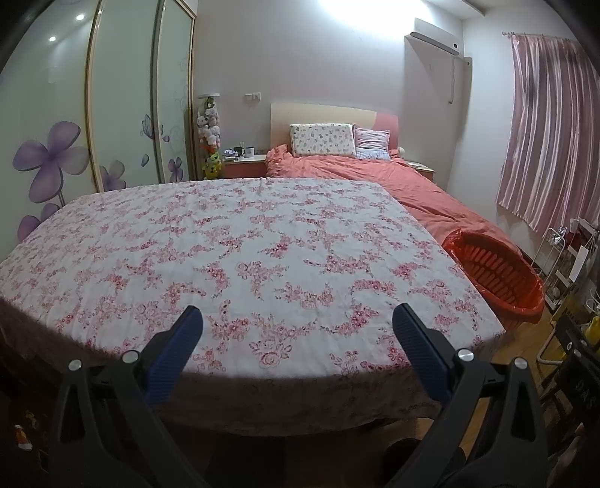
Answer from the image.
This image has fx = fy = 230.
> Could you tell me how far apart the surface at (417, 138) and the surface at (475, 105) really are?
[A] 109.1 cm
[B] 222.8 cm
[A]
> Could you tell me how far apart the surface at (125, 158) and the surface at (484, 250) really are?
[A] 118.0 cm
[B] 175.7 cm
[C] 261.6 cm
[B]
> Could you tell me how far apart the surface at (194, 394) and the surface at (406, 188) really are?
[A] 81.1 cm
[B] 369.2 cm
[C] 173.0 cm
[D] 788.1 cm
[C]
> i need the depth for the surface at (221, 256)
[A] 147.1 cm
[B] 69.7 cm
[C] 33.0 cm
[C]
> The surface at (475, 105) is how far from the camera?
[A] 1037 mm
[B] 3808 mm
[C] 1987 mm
[C]
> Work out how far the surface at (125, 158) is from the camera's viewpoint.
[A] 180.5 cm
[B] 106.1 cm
[B]
